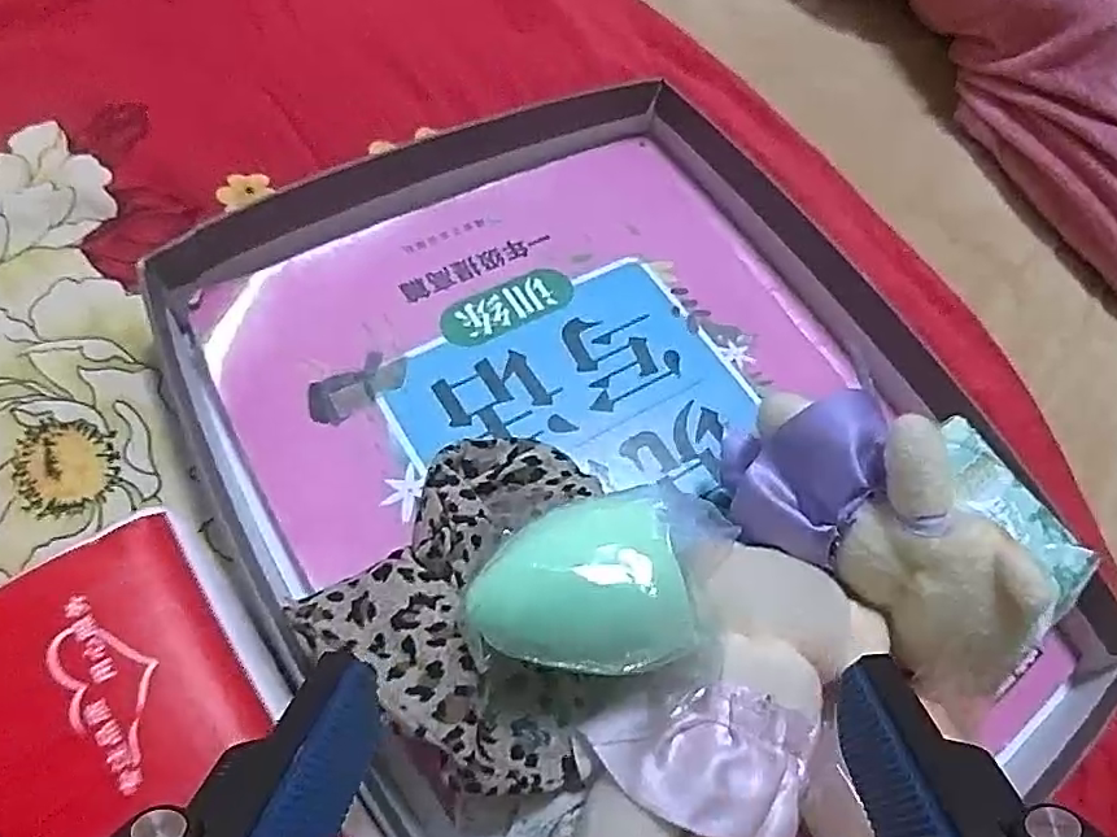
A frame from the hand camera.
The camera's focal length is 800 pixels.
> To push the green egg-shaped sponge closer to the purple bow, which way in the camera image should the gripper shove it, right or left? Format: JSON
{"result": "right"}
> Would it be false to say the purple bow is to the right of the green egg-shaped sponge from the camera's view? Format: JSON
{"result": "no"}
